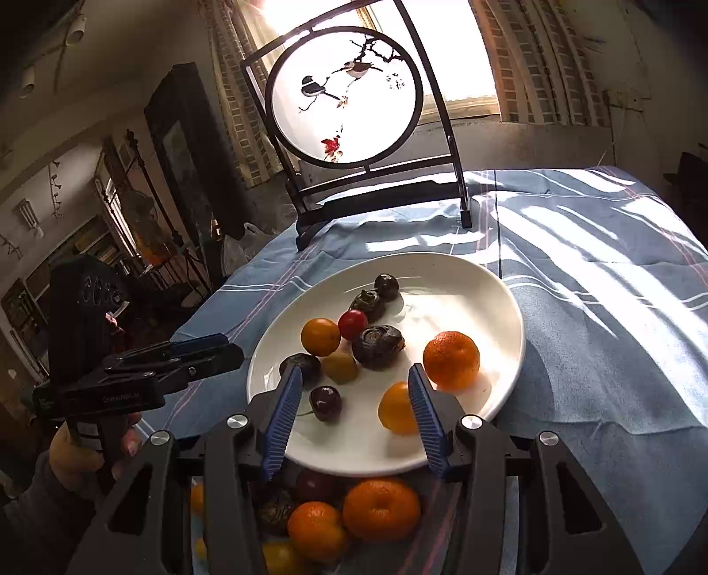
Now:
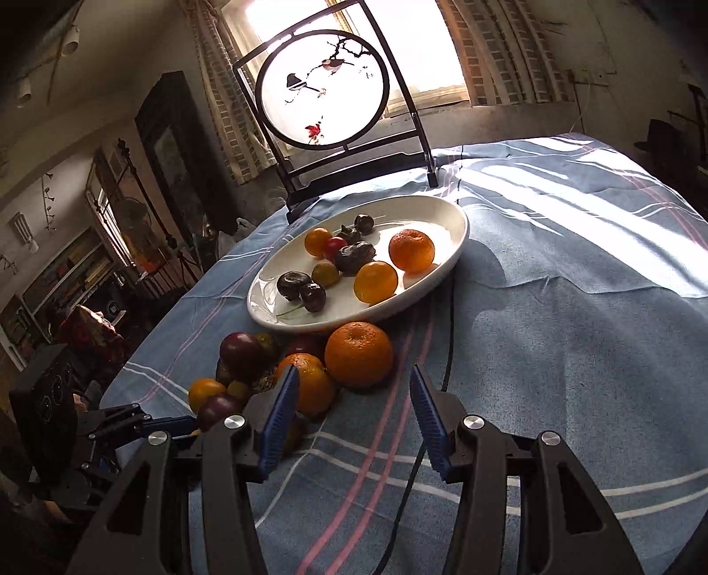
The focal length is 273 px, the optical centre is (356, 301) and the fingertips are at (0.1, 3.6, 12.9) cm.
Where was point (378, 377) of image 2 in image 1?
[402, 535]
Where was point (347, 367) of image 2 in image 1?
[369, 528]
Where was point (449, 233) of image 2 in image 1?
[498, 331]
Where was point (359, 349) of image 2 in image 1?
[384, 519]
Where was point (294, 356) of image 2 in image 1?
[309, 505]
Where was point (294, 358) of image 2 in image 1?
[308, 509]
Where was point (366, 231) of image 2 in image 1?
[389, 296]
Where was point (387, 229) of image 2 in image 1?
[415, 297]
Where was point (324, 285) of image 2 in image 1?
[339, 382]
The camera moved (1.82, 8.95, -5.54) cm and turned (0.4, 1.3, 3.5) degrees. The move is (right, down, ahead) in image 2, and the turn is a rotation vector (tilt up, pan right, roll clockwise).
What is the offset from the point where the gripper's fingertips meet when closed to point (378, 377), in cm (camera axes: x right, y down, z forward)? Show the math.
Same point in image 1: (402, 535)
Lens distortion: too large to triangulate
Depth by eye ≈ 16.9 cm
Right of the camera = (x − centre x) × depth / focal length = (378 − 356) × 16.9 / 273 = 1.4 cm
Down from the camera = (y − centre y) × depth / focal length = (377 − 301) × 16.9 / 273 = 4.7 cm
Offset = (right, down, depth) − fingertips = (1.4, 4.7, 16.9) − (0.1, 3.6, 12.9) = (1.3, 1.1, 4.0) cm
Between the fingers? no
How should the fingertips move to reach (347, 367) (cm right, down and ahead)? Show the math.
Same point in image 1: (369, 528)
Lens distortion: too large to triangulate
Depth by eye ≈ 16.6 cm
Right of the camera = (x − centre x) × depth / focal length = (347 − 356) × 16.6 / 273 = -0.5 cm
Down from the camera = (y − centre y) × depth / focal length = (367 − 301) × 16.6 / 273 = 4.0 cm
Offset = (right, down, depth) − fingertips = (-0.5, 4.0, 16.6) − (0.1, 3.6, 12.9) = (-0.6, 0.4, 3.7) cm
Between the fingers? no
